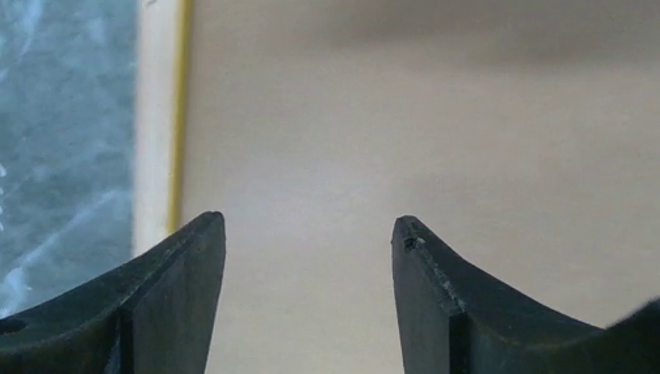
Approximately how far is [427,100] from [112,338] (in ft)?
0.50

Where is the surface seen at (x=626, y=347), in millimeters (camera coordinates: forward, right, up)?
(39, 20, -11)

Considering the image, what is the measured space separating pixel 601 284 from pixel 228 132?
0.16 m

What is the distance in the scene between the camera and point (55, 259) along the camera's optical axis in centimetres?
27.5

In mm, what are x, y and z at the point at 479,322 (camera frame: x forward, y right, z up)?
(77, 20, -18)

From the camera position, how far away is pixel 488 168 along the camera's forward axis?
21.2cm

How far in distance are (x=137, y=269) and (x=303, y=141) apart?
12.3cm

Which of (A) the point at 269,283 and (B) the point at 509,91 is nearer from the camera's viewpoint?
(B) the point at 509,91

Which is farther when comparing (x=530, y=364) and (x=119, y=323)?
(x=119, y=323)

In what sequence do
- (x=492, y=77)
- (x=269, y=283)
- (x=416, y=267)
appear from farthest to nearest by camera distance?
(x=269, y=283) > (x=492, y=77) > (x=416, y=267)

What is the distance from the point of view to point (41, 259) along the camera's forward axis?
27.6 cm

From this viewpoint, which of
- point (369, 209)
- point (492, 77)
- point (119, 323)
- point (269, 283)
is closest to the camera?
point (119, 323)

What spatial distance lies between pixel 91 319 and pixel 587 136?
0.18 meters

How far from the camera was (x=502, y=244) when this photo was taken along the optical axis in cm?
22.5

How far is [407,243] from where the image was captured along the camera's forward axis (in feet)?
0.40

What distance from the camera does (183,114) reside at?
0.733ft

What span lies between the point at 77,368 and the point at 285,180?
0.539ft

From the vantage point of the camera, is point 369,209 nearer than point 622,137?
No

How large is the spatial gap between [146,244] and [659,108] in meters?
0.22

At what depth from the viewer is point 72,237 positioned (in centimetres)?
26.8

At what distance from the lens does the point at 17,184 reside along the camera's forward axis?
260mm

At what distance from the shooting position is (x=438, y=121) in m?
0.21

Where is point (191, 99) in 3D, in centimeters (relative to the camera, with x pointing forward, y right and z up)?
(21.9, -5.4, 3.4)
